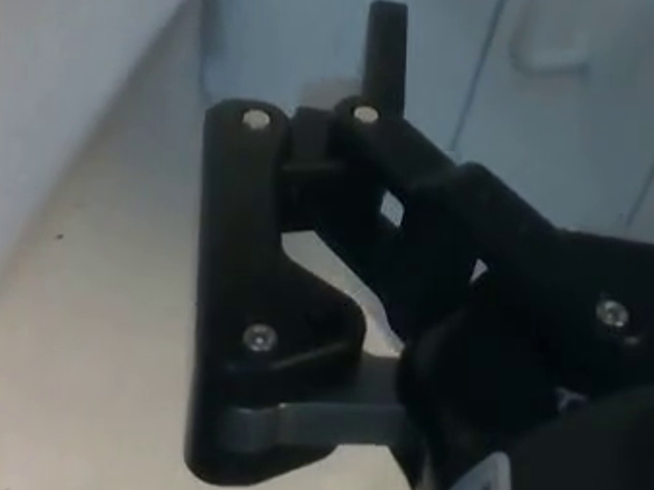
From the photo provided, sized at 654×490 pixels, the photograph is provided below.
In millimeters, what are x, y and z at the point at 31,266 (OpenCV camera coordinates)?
(-135, 10, 560)

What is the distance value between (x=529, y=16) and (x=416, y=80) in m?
0.067

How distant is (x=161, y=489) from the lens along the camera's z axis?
0.726 m

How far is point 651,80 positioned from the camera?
11.55 inches

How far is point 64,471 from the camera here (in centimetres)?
66.7

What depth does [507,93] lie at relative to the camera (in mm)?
346

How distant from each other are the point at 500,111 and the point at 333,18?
101 millimetres

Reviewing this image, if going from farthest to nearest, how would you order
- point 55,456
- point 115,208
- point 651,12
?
point 55,456, point 115,208, point 651,12

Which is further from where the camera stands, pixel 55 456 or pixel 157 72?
pixel 55 456

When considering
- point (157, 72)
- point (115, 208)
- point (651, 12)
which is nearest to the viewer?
point (651, 12)

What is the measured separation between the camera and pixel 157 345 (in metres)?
0.639

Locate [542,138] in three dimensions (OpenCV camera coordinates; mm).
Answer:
(62, -31, 335)

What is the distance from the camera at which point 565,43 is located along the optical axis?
0.317 m

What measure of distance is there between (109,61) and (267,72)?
0.065 metres

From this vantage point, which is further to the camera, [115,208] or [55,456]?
[55,456]

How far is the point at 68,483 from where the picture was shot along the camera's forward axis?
0.674 m

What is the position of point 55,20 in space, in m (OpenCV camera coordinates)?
(-0.106, -0.088, 0.477)

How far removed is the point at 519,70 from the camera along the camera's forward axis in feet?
1.115

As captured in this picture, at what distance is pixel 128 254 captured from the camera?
58.6 centimetres

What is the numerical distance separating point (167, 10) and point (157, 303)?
182mm

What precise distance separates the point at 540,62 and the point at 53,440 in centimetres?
40.8
